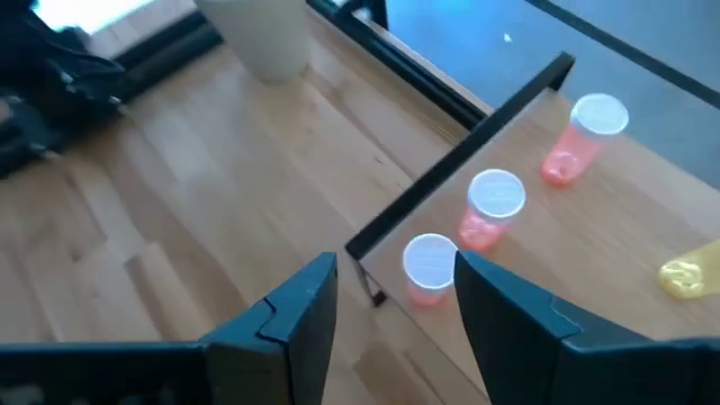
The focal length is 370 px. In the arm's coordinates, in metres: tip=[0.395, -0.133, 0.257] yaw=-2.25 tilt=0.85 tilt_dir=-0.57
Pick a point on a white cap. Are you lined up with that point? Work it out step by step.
White cap: at (431, 249)
Going straight down, the gripper lands at: (412, 352)
Error right in the picture ≈ 0.013 m
Error up in the picture ≈ 0.024 m
Picture right, in the arm's axes = (cos(yaw), sin(yaw)) = (cos(-2.25), sin(-2.25)) = (-0.628, -0.778)
Picture up, in the arm's axes = (-sin(yaw), cos(yaw)) = (0.778, -0.628)
Move = error right · picture right + error up · picture up = 0.013 · (-0.628, -0.778) + 0.024 · (0.778, -0.628) = (0.011, -0.025) m
New position = tip + move = (0.395, -0.133) + (0.011, -0.025) = (0.406, -0.158) m
Distance to move = √(0.011² + (-0.025)²) = 0.027 m
Lined up (within 0.02 m)? 0.027 ≥ 0.02, so no
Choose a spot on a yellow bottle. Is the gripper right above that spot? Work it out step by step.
Yellow bottle: at (689, 276)
Going straight down, the gripper lands at: (412, 352)
Error right in the picture ≈ 0.156 m
Error up in the picture ≈ 0.023 m
Picture right, in the arm's axes = (cos(yaw), sin(yaw)) = (cos(-2.25), sin(-2.25)) = (-0.628, -0.778)
Picture up, in the arm's axes = (-sin(yaw), cos(yaw)) = (0.778, -0.628)
Move = error right · picture right + error up · picture up = 0.156 · (-0.628, -0.778) + 0.023 · (0.778, -0.628) = (-0.080, -0.136) m
New position = tip + move = (0.395, -0.133) + (-0.080, -0.136) = (0.315, -0.269) m
Distance to move = √((-0.080)² + (-0.136)²) = 0.158 m
Lined up (within 0.02 m)? 0.158 ≥ 0.02, so no
